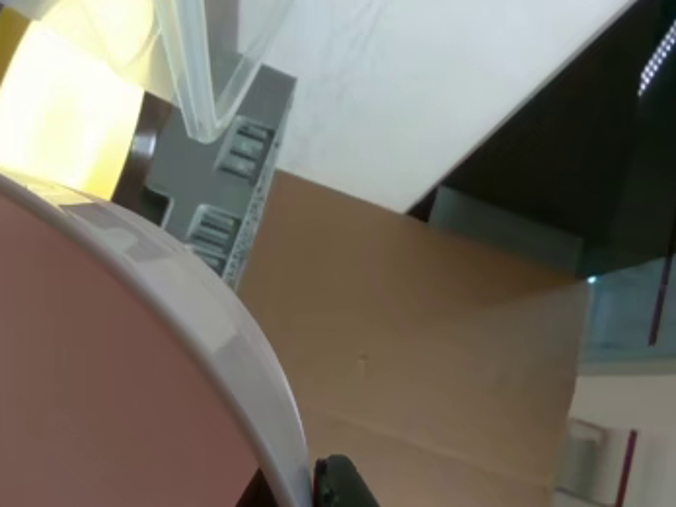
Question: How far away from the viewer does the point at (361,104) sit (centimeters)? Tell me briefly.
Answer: About 87.4 cm.

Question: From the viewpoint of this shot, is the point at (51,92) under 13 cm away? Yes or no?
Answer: no

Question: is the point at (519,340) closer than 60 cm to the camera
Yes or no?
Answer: no

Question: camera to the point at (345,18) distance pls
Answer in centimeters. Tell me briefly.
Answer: 69.0 cm from the camera.

